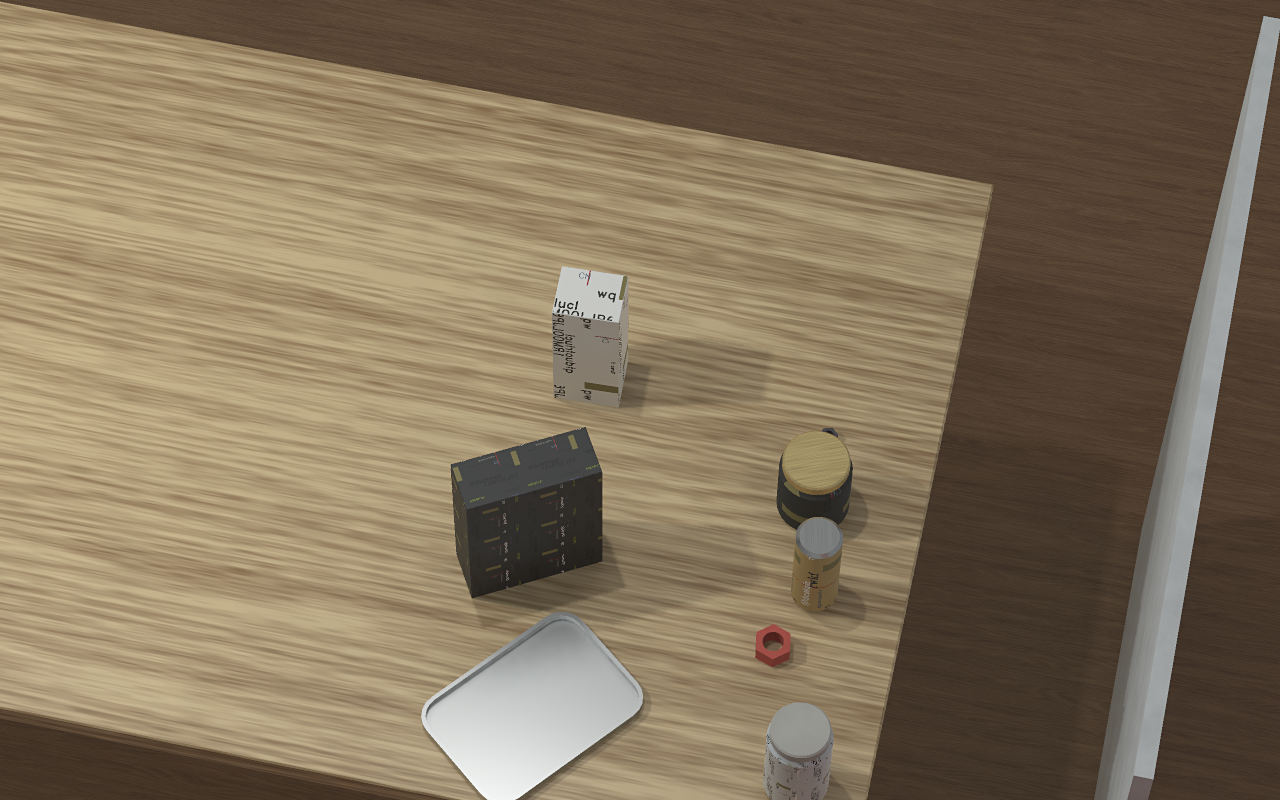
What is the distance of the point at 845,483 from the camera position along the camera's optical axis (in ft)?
15.001

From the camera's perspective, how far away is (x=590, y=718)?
4.513m

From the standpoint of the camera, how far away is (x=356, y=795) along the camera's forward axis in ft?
17.463

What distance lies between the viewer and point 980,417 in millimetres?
5622

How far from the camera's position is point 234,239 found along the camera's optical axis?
483.4 cm

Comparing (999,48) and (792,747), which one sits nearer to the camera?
(792,747)

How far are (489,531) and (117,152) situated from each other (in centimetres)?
77.2

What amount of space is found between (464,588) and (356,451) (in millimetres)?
220

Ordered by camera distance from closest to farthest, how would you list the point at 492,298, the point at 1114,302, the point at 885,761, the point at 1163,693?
the point at 1163,693
the point at 492,298
the point at 885,761
the point at 1114,302

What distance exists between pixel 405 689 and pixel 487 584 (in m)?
0.152

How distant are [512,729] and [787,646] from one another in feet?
1.056

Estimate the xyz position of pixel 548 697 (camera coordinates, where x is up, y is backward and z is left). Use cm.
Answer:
(-33.2, -452.6, 10.2)

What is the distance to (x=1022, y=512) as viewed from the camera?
554.6cm

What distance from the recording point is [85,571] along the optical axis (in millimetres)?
4605

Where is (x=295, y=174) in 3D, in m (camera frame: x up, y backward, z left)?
(0.272, -4.882, 0.415)

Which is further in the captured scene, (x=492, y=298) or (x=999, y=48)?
(x=999, y=48)

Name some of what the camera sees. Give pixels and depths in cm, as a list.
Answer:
- jar [814, 479]: 455.5 cm
- nut [776, 636]: 455.8 cm

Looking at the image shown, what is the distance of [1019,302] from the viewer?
5.718 m
